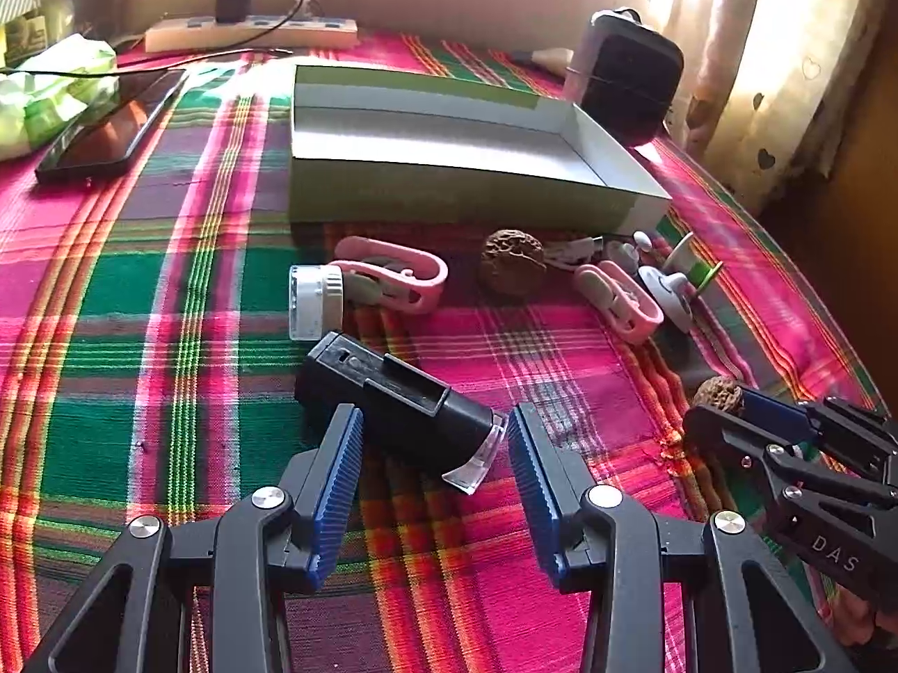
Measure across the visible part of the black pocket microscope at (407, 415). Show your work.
True size ≈ 6.5 cm
Endpoints: (302, 367), (493, 455)
Size in pixels = √((493 - 302)² + (455 - 367)²) = 210 px
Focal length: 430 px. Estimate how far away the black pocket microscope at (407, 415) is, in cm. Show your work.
Depth = focal length · true size / size in pixels = 430 · 6.5 / 210 = 13.3 cm
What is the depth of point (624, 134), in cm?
38.9
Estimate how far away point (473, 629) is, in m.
0.098
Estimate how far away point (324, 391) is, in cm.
12.7
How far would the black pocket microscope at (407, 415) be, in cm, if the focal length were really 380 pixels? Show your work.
Depth = focal length · true size / size in pixels = 380 · 6.5 / 210 = 11.8 cm
